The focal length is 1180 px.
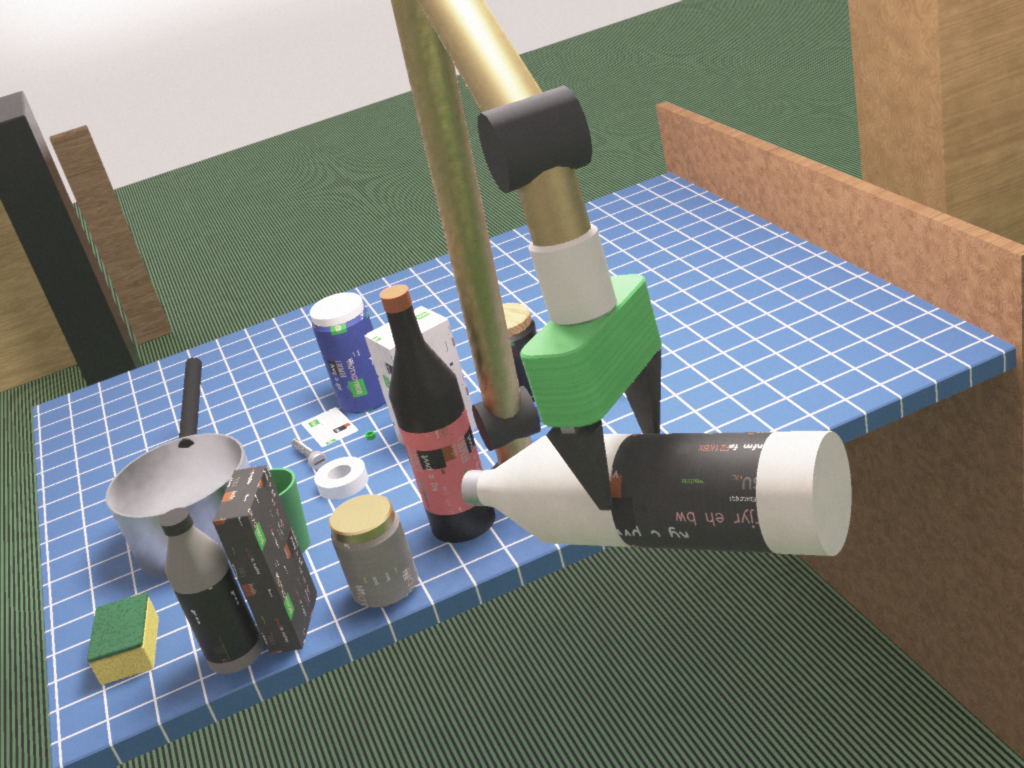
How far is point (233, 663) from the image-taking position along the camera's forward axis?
122.1 centimetres

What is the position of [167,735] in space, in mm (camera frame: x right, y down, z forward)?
(-348, 355, 1195)

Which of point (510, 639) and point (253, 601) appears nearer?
point (253, 601)

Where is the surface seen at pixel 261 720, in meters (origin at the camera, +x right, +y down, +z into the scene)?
(-0.467, 0.628, 2.205)

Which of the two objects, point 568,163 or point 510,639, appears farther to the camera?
point 510,639

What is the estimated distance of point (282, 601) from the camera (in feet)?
3.94

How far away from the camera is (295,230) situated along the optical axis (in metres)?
4.45

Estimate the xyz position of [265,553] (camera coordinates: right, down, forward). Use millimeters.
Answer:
(-246, 169, 1177)

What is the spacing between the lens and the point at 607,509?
2.869ft

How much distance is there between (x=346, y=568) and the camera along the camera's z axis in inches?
48.92

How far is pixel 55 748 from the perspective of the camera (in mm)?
1187

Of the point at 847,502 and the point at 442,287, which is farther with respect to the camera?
the point at 442,287

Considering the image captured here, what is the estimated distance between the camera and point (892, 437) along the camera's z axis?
5.811 ft

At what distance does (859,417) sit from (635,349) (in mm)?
594

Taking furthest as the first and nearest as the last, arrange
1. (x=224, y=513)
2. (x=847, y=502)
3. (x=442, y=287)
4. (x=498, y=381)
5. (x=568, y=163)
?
(x=442, y=287) > (x=498, y=381) > (x=224, y=513) > (x=847, y=502) > (x=568, y=163)

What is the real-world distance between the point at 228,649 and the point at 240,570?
0.303 ft

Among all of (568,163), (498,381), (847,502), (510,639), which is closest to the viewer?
(568,163)

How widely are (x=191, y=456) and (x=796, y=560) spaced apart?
1.24 meters

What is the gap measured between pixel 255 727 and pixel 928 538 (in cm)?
124.5

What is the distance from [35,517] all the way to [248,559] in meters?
2.10

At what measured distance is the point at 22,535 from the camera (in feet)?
9.76

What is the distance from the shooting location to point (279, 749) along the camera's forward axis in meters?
2.13

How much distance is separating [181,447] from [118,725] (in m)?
0.40
